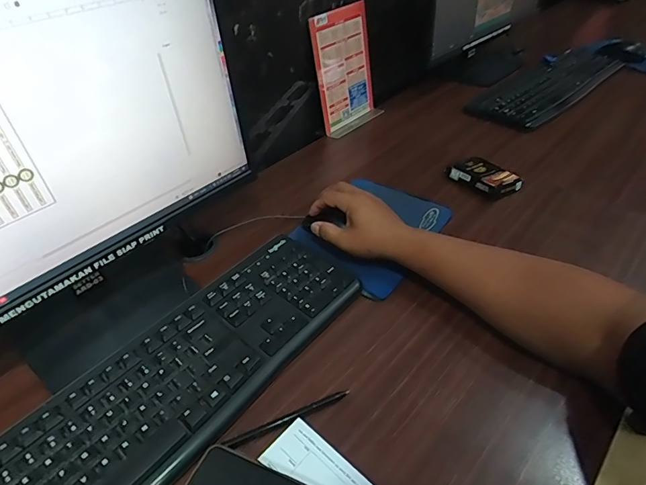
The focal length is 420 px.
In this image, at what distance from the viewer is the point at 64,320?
49.7cm

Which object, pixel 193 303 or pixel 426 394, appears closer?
pixel 426 394

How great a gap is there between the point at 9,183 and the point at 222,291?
0.234m

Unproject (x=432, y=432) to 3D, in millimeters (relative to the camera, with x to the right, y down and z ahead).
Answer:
(101, 176, 385)

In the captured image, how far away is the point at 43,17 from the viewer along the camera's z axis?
34.7 cm

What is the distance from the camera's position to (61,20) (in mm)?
358

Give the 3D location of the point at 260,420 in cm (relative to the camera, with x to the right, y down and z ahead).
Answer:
(-5.9, 16.9, 39.5)

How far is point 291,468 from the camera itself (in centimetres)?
36.2

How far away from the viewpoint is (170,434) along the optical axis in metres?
0.379

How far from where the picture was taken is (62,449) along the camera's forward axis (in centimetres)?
37.3

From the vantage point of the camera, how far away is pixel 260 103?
0.716m

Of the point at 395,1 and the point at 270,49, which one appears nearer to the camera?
the point at 270,49

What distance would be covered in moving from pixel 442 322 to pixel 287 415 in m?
0.202

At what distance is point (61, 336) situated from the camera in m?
0.488

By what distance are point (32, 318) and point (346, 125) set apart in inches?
24.25

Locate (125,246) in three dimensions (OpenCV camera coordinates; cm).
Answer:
(-22.9, 0.5, 48.6)

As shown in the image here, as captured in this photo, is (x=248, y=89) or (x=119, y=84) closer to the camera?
(x=119, y=84)

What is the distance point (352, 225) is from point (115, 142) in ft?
0.917

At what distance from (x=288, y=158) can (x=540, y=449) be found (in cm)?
58.0

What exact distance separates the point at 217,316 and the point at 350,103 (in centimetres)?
57.2

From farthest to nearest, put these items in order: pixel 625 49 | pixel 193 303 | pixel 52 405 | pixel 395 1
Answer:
pixel 625 49, pixel 395 1, pixel 193 303, pixel 52 405

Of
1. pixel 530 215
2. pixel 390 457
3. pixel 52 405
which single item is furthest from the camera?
pixel 530 215

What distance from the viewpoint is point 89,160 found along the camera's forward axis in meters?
0.417
